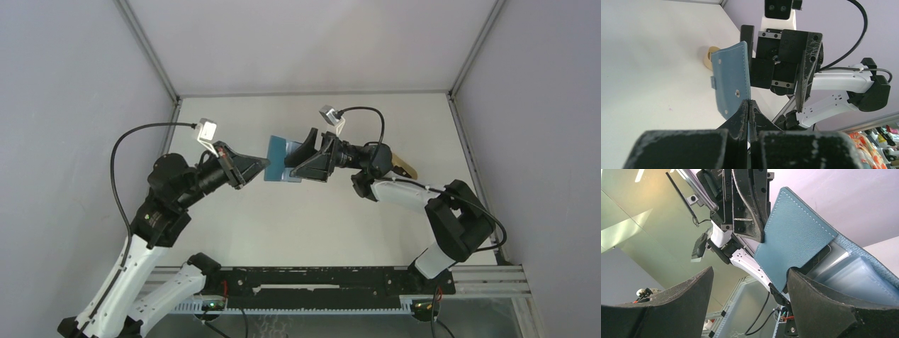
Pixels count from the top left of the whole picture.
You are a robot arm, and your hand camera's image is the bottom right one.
- Quick sanity check: is the dark card seen at x=820, y=255 closer than 4 centimetres to the end effector tips? True or false?
- False
